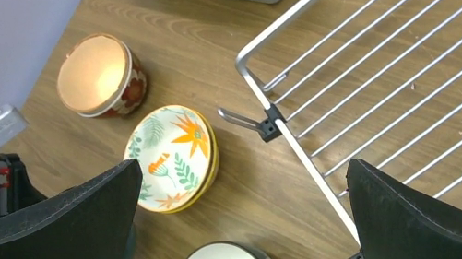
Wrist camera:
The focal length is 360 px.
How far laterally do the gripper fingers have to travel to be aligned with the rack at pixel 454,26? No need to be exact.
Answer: right 21 centimetres
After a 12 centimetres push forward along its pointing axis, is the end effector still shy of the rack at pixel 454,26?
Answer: yep
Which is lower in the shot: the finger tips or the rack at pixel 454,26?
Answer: the finger tips
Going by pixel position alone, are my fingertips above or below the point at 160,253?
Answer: above
